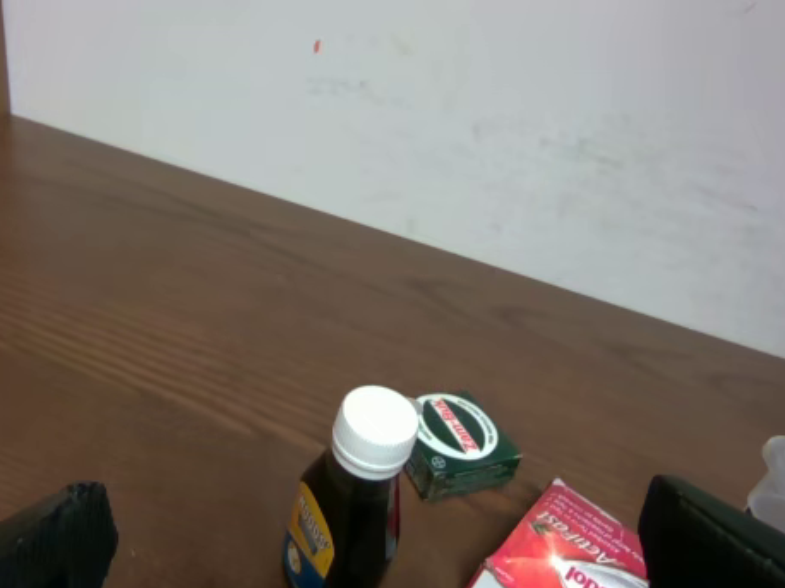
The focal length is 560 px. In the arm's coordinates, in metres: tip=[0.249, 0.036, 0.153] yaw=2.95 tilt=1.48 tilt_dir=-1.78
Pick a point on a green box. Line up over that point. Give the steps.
Green box: pixel (465, 460)
Going straight down, the gripper lands: below the image
Gap right in the image ≈ 0.096 m
Gap up in the image ≈ 0.161 m
Image right, in the arm's axes = (cos(yaw), sin(yaw)) = (cos(2.95), sin(2.95)) = (-0.982, 0.190)
Image up, in the arm's axes = (-sin(yaw), cos(yaw)) = (-0.190, -0.982)
Move = gap right × image right + gap up × image up = 0.096 × (-0.982, 0.190) + 0.161 × (-0.190, -0.982) = (-0.125, -0.140) m
New position = tip + move = (0.249, 0.036) + (-0.125, -0.140) = (0.124, -0.104) m
Distance to move = √((-0.125)² + (-0.140)²) = 0.188 m
Lined up already (within 0.02 m)? 0.188 ≥ 0.02, so no
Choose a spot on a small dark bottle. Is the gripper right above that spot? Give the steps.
Small dark bottle: pixel (343, 523)
Going straight down, the gripper lands: below the image
Gap right in the image ≈ 0.018 m
Gap up in the image ≈ 0.073 m
Image right, in the arm's axes = (cos(yaw), sin(yaw)) = (cos(2.95), sin(2.95)) = (-0.982, 0.190)
Image up, in the arm's axes = (-sin(yaw), cos(yaw)) = (-0.190, -0.982)
Move = gap right × image right + gap up × image up = 0.018 × (-0.982, 0.190) + 0.073 × (-0.190, -0.982) = (-0.032, -0.068) m
New position = tip + move = (0.249, 0.036) + (-0.032, -0.068) = (0.217, -0.032) m
Distance to move = √((-0.032)² + (-0.068)²) = 0.075 m
Lined up (within 0.02 m)? 0.075 ≥ 0.02, so no
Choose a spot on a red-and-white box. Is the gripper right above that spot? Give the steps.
Red-and-white box: pixel (563, 571)
Going straight down, the gripper lands: below the image
Gap right in the image ≈ 0.130 m
Gap up in the image ≈ 0.092 m
Image right, in the arm's axes = (cos(yaw), sin(yaw)) = (cos(2.95), sin(2.95)) = (-0.982, 0.190)
Image up, in the arm's axes = (-sin(yaw), cos(yaw)) = (-0.190, -0.982)
Move = gap right × image right + gap up × image up = 0.130 × (-0.982, 0.190) + 0.092 × (-0.190, -0.982) = (-0.145, -0.066) m
New position = tip + move = (0.249, 0.036) + (-0.145, -0.066) = (0.104, -0.030) m
Distance to move = √((-0.145)² + (-0.066)²) = 0.159 m
Lined up (within 0.02 m)? 0.159 ≥ 0.02, so no
